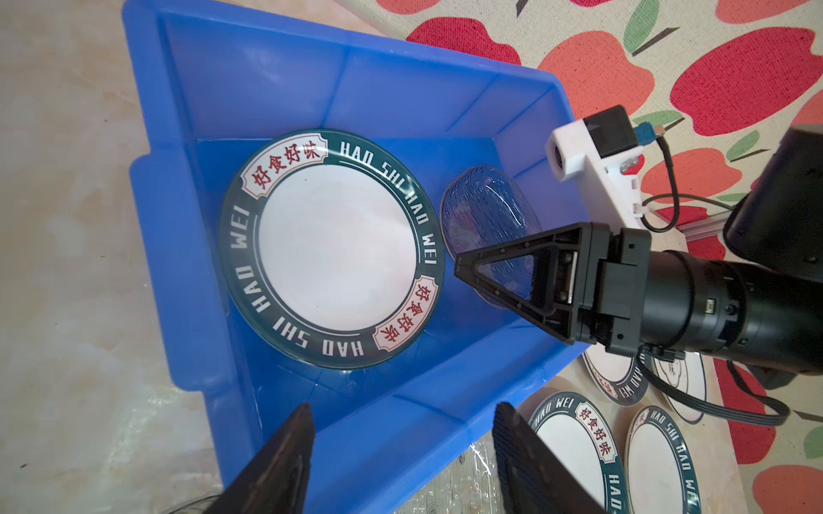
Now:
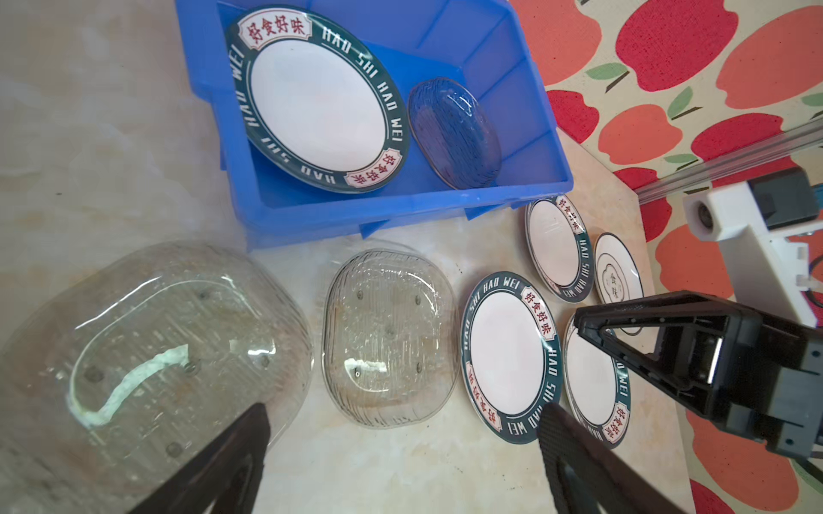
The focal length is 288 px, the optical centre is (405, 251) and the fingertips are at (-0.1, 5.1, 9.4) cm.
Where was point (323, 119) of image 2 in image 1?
[345, 261]
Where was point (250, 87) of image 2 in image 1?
[258, 253]
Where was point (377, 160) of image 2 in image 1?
[409, 296]
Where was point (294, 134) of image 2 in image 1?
[310, 297]
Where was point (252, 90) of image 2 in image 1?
[261, 256]
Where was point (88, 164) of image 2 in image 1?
[61, 408]
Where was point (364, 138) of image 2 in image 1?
[393, 271]
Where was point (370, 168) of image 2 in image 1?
[401, 310]
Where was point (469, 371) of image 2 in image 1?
out of view
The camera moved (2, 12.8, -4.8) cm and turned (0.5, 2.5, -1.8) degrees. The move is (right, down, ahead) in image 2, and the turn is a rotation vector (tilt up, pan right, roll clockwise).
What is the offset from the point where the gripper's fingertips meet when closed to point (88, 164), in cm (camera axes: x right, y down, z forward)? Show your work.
Match in image 1: (61, 408)
Lens distortion: small
Corrected for the turn = (61, 408) rotated by (-0.5, -2.5, 1.8) degrees = (22, 409)
Parallax in y = 409 - 164 = 245 px
Pixels from centre = 409 - 251 = 158 px
Depth = (focal length * move down - pixels from centre * move ahead) / parallax = (288 * 12.8 - 158 * (-4.8)) / 245 = (3686.4 - (-758.4)) / 245 = 4444.8 / 245 = 18.1 cm
Right of the camera: about -20.0 cm
Down from the camera: about -5.2 cm
From the fingertips = (right, down, depth) - fingertips = (-20.0, -5.2, 18.1) - (-0.1, 5.1, 9.4) = (-19.9, -10.3, 8.7) cm
Between the fingers? no
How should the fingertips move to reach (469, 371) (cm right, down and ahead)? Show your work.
Match in image 1: out of view, so can't triangulate
Depth: about 30.5 cm
Right of the camera: about 6.8 cm
Down from the camera: about 11.8 cm
From the fingertips = (right, down, depth) - fingertips = (6.8, 11.8, 30.5) - (-0.1, 5.1, 9.4) = (6.9, 6.7, 21.1) cm
Between the fingers? no
